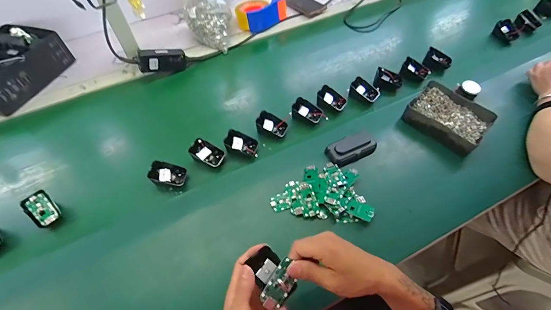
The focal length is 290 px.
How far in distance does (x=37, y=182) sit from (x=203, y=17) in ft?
1.835

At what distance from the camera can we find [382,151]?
64.0 cm

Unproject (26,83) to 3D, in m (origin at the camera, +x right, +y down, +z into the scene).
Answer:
(-0.616, -0.177, 0.718)

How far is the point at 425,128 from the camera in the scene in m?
0.637

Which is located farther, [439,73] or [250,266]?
[439,73]

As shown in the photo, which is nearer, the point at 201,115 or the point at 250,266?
the point at 250,266

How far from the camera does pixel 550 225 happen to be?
2.164 ft

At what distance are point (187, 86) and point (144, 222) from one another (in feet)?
1.644

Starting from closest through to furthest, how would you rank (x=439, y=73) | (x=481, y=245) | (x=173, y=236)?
(x=173, y=236), (x=439, y=73), (x=481, y=245)

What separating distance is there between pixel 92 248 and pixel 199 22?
60.9 cm

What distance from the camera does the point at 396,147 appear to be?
2.107 feet

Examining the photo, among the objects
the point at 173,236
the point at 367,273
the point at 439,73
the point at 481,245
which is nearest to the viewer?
the point at 367,273

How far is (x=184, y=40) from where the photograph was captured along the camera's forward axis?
0.894 metres

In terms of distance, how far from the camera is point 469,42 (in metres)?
0.913

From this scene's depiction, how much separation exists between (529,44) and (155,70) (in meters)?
1.049

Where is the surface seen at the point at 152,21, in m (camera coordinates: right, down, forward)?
(-0.409, -0.444, 0.962)

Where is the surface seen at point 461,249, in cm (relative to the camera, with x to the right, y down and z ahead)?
(64.7, 33.1, 101.1)

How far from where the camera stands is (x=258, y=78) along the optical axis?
96.6cm

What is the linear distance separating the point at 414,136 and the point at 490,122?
152 millimetres

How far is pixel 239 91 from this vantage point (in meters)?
0.985

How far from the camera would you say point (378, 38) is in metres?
0.892

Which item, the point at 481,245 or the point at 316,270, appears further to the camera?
the point at 481,245

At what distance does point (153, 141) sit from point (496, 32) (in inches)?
45.28
